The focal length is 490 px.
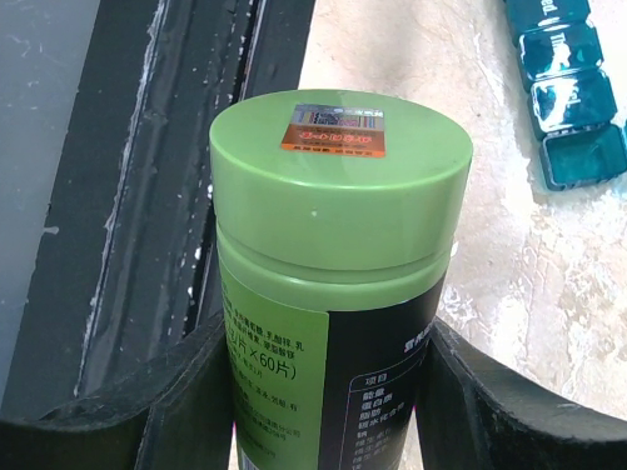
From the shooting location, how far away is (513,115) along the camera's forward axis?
11.12 inches

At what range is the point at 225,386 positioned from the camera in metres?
0.118

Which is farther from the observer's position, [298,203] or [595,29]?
[595,29]

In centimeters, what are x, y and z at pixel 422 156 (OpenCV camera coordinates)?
(1.9, -1.3, 8.5)

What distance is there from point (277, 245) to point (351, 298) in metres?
0.016

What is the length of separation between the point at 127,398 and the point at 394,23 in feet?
0.949

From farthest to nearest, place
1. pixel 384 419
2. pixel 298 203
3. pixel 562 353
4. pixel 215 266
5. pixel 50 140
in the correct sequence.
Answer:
1. pixel 50 140
2. pixel 215 266
3. pixel 562 353
4. pixel 384 419
5. pixel 298 203

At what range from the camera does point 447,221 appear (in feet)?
0.287

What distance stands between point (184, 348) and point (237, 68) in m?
0.255

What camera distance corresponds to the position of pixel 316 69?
1.032 feet

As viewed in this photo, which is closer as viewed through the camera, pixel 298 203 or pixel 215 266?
pixel 298 203

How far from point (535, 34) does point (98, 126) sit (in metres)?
0.273

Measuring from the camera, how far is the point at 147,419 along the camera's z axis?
7.1 cm

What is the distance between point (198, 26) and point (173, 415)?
0.307m

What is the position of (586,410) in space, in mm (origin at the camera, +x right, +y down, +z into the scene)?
(43, 28, 74)

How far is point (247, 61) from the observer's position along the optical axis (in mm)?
326

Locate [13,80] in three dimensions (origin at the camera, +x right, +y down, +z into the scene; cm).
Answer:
(-20.9, -10.7, 35.3)

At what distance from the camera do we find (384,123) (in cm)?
9.8

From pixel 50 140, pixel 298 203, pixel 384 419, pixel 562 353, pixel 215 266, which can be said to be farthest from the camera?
pixel 50 140

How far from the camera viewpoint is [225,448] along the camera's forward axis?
120 mm

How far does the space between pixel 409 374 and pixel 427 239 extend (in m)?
0.038

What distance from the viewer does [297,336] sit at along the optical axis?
0.092m
